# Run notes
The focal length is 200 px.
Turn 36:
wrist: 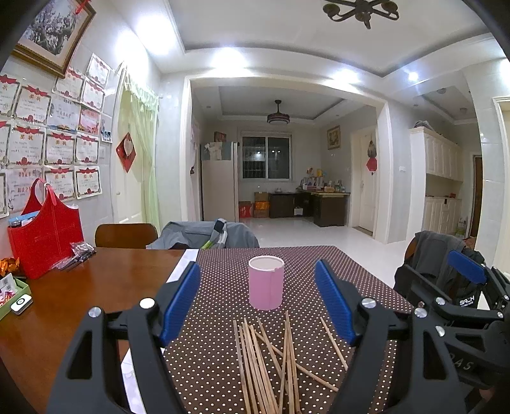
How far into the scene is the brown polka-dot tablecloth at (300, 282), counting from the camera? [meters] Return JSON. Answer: {"answer_m": 0.53}
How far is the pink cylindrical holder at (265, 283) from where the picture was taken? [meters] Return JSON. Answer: {"answer_m": 0.40}
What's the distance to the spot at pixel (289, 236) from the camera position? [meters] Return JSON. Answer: {"answer_m": 3.32}
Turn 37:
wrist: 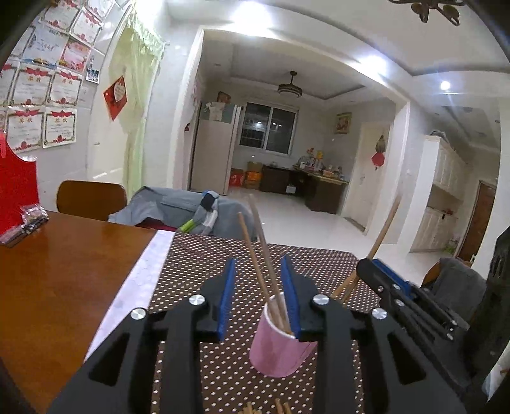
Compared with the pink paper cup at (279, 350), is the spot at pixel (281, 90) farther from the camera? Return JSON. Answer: {"answer": true}
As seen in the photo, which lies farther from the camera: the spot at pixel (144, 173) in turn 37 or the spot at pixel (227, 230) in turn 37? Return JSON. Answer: {"answer": "spot at pixel (144, 173) in turn 37"}
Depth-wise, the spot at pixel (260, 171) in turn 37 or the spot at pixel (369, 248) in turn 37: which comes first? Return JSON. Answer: {"answer": "spot at pixel (369, 248) in turn 37"}
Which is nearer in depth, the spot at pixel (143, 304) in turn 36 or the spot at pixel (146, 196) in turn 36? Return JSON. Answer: {"answer": "spot at pixel (143, 304) in turn 36"}
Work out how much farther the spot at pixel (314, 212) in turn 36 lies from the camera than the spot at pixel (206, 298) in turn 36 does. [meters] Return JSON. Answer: {"answer_m": 3.75}
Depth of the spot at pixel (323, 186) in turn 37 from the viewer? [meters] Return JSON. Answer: {"answer_m": 3.54}
